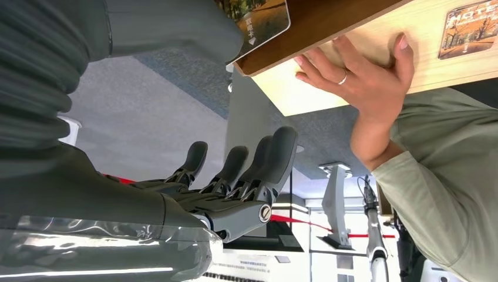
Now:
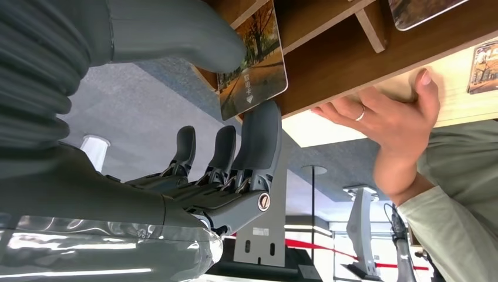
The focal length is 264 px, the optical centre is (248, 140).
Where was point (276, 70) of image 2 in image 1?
[278, 11]
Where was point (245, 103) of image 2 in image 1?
[247, 45]
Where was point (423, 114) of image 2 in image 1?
[399, 79]
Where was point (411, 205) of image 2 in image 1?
[384, 169]
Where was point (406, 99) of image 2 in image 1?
[384, 64]
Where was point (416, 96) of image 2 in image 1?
[394, 61]
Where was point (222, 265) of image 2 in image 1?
hidden
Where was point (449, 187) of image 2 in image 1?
[416, 153]
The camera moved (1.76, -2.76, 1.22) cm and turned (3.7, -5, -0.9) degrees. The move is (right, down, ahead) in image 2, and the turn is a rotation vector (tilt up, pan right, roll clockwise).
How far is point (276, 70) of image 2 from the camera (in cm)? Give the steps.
Same point in image 1: (278, 11)
Lens distortion: small
Corrected for the turn = (278, 11) rotated by (-3.7, 5, 0.9) degrees = (302, 31)
Disparity in y = 31 - 70 = -39 px
Pixels from centre = 31 - 140 = -109 px
Depth = (focal length · move down - pixels from centre · move ahead) / disparity = (264 · (-2.76) - (-109) · 1.22) / (-39) = (-728.64 - (-132.98)) / (-39) = -595.66 / (-39) = 15.3 cm
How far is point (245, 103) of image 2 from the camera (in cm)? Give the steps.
Same point in image 1: (247, 45)
Lens distortion: small
Corrected for the turn = (247, 45) rotated by (-3.7, 5, 0.9) degrees = (271, 64)
Disparity in y = 64 - 103 = -39 px
Pixels from centre = 64 - 140 = -76 px
Depth = (focal length · move down - pixels from centre · move ahead) / disparity = (264 · (-2.76) - (-76) · 1.22) / (-39) = (-728.64 - (-92.72)) / (-39) = -635.92 / (-39) = 16.3 cm
